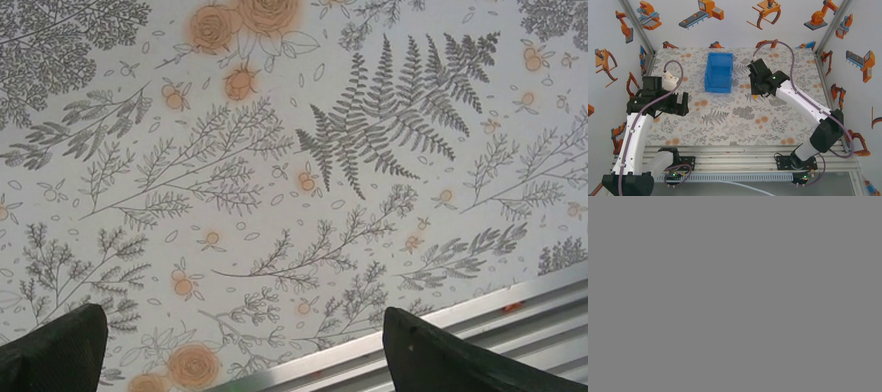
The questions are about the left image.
1. need to line the fingers up with the aluminium rail at x=358, y=367, which way, left or right?
right
